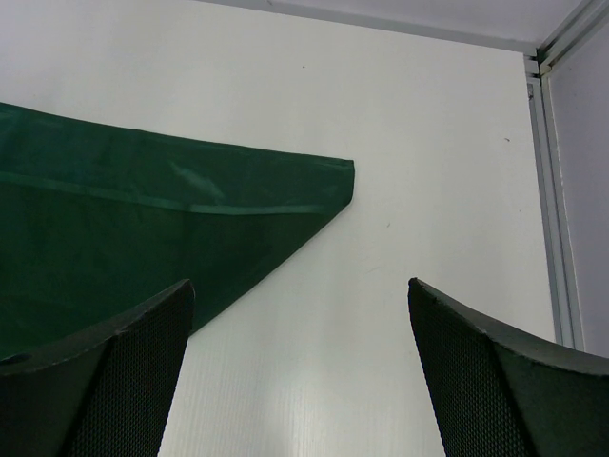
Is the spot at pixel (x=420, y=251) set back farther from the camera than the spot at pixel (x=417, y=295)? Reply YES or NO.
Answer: YES
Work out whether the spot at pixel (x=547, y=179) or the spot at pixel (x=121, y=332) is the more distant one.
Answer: The spot at pixel (x=547, y=179)
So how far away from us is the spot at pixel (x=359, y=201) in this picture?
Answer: Roughly 40.4 cm
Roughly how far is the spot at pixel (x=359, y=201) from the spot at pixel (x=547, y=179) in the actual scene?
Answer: Roughly 25.8 cm
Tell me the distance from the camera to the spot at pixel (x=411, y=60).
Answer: Roughly 46.8 cm
